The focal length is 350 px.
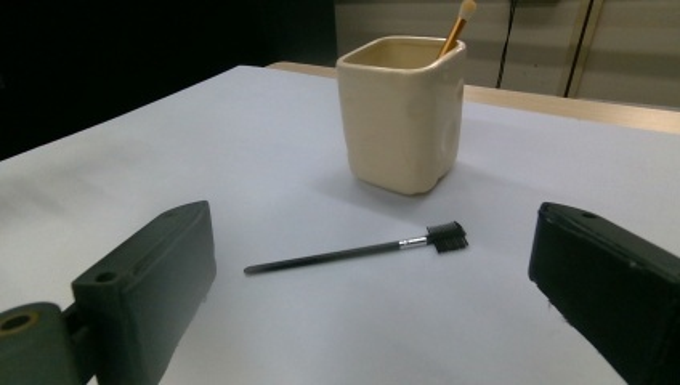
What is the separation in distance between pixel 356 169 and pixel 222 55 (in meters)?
0.993

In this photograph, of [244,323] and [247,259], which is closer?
[244,323]

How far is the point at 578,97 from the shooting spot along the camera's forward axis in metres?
1.298

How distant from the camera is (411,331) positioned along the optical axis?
0.202m

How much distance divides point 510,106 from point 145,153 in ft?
1.546

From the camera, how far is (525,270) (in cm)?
22.5

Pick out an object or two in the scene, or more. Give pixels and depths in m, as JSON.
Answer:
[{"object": "black brush", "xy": [353, 255], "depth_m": 0.253}]

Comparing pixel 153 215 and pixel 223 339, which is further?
pixel 153 215

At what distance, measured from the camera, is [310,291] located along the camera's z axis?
0.235m

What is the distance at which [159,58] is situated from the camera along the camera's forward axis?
39.04 inches

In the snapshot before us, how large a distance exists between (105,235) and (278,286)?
0.183 metres

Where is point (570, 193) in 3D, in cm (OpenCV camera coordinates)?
(18.6, 0.1, 27.9)

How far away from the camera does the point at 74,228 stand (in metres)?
0.324

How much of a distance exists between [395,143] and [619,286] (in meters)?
0.209

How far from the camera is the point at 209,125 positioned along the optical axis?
47.5 centimetres

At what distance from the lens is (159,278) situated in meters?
0.064

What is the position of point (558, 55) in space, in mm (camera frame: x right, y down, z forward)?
(800, -496, 1259)

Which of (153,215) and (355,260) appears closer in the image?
(355,260)
